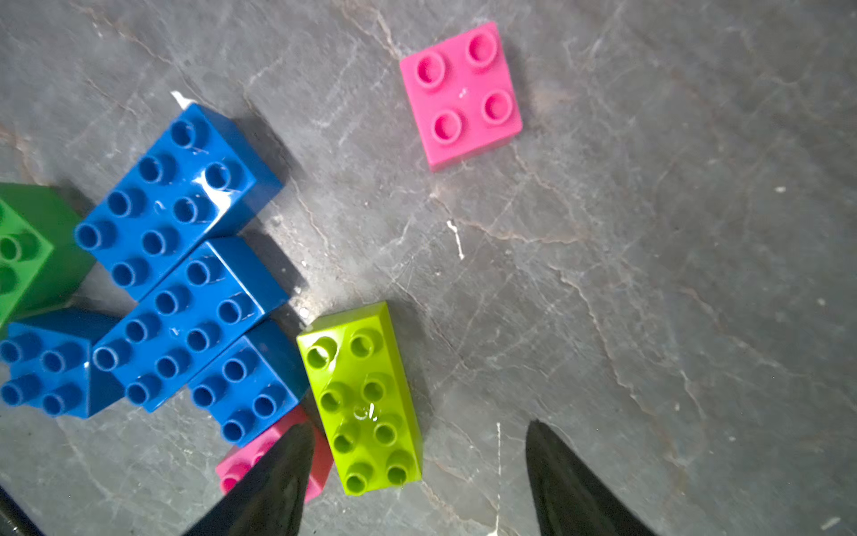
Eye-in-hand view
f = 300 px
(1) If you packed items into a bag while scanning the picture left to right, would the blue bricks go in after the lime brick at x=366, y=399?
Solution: No
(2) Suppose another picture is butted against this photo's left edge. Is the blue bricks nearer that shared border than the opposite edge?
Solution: Yes
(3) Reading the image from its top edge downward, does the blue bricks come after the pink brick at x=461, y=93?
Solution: Yes
